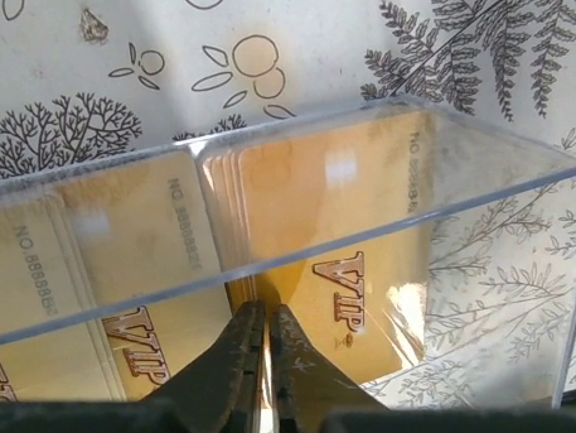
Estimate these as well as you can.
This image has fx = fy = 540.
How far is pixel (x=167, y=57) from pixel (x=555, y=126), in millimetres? approx. 123 millimetres
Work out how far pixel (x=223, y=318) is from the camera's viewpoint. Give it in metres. approx. 0.142 metres
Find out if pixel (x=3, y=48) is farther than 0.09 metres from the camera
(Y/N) Y
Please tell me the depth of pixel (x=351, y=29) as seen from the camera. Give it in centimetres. approx. 13.7 centimetres
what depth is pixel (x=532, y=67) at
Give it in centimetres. approx. 16.1 centimetres
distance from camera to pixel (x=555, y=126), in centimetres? approx. 17.4 centimetres
